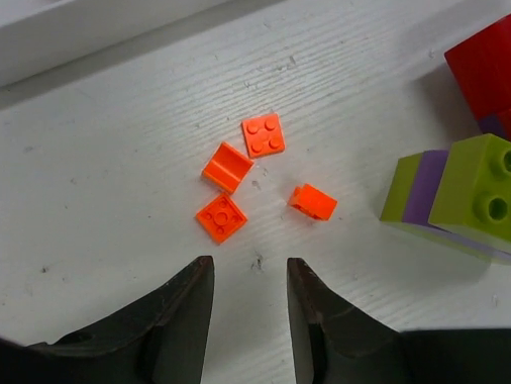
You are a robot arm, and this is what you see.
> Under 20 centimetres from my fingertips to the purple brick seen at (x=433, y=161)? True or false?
True
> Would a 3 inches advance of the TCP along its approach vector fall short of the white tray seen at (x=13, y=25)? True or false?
False
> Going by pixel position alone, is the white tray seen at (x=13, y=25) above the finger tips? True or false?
True
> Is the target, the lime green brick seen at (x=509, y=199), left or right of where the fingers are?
right
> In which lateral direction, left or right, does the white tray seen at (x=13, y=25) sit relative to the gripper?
left
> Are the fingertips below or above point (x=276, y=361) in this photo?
Above
